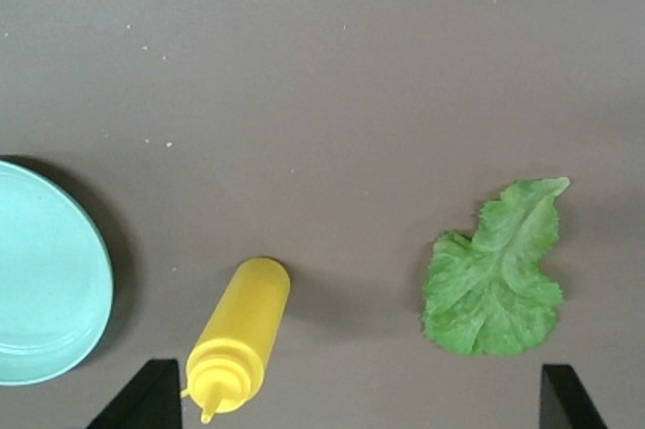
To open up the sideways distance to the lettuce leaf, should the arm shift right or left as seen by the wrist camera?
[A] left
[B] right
[A] left
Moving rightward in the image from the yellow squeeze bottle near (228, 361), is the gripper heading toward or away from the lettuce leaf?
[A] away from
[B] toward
[B] toward
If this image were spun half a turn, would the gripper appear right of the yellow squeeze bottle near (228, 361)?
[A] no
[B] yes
[A] no
